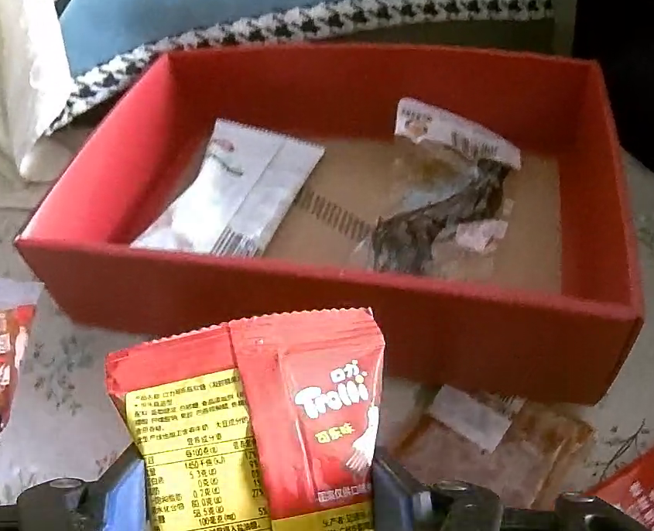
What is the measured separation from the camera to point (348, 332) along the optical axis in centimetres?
14.3

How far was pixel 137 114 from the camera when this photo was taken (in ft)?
1.125

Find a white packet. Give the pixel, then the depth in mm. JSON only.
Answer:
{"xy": [242, 197], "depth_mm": 325}

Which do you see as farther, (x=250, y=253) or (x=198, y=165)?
(x=198, y=165)

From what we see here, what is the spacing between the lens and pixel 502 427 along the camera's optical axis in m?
0.243

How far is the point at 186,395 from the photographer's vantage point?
0.431 ft

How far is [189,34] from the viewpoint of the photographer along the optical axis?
1.178 feet

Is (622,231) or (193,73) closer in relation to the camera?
(622,231)

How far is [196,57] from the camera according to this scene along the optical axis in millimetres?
361

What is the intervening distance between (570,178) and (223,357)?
261 millimetres

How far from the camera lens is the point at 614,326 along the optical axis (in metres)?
0.196

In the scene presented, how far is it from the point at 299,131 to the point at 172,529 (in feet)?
0.984

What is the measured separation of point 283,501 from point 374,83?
0.916 ft

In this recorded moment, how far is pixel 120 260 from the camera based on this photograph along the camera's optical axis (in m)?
0.245

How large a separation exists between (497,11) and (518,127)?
105 mm

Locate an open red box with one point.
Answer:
(343, 298)

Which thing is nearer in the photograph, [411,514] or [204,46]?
[411,514]

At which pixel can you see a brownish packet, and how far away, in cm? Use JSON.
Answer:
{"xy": [490, 445], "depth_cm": 23.9}

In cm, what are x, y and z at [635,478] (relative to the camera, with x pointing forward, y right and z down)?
(21.6, 13.9, 8.9)

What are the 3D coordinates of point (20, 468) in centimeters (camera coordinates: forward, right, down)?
(25.7, -15.9, 10.4)

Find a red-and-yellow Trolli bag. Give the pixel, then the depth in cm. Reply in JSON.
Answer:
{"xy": [265, 460], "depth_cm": 12.5}
